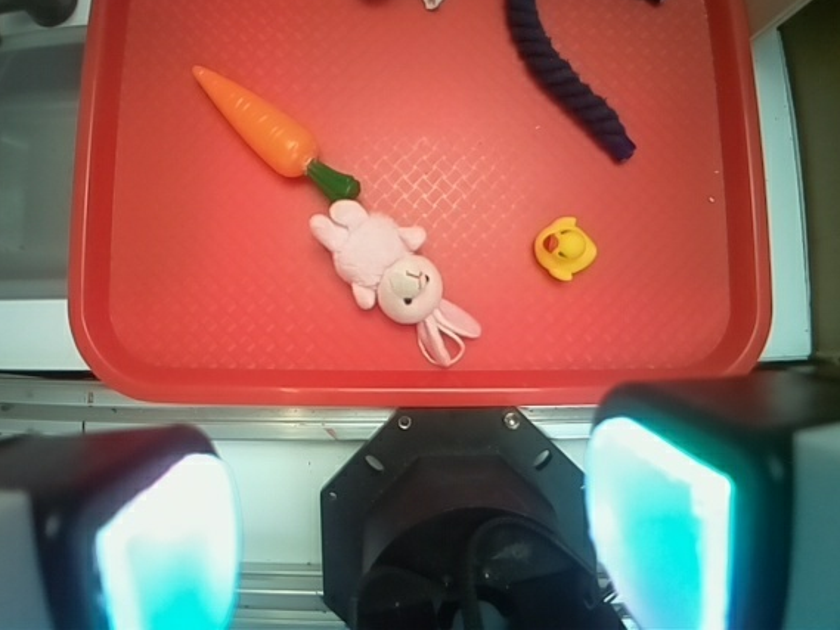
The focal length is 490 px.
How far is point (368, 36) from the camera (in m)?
0.296
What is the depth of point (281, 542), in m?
0.280
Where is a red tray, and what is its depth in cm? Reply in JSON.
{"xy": [192, 319], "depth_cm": 28.2}
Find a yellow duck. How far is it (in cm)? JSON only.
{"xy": [566, 247], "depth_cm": 26.3}
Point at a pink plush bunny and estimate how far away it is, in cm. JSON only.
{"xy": [391, 276], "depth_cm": 25.5}
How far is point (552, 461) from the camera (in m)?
0.263
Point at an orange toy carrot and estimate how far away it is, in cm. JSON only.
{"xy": [263, 132], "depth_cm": 26.7}
